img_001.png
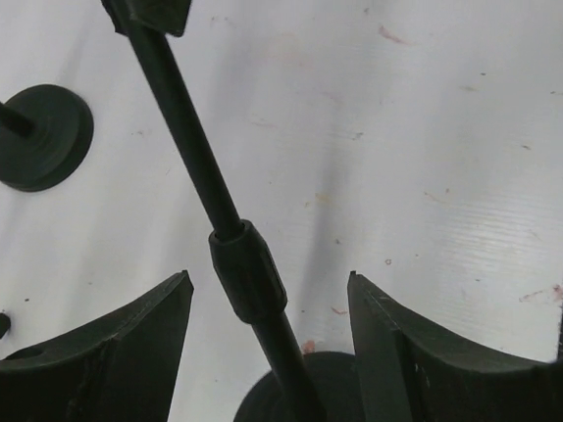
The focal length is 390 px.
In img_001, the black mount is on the left.
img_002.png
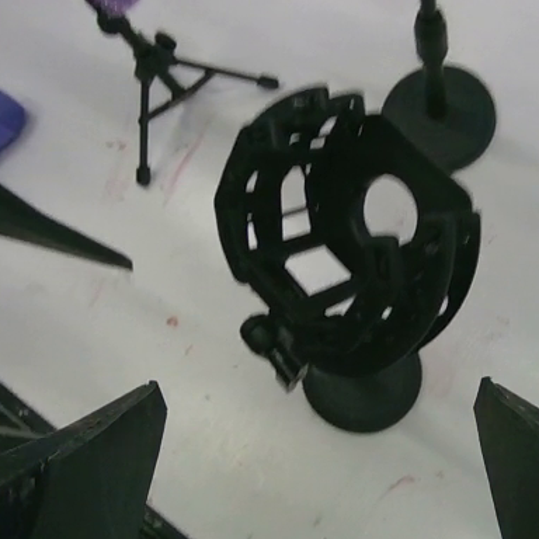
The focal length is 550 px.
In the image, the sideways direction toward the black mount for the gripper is right.
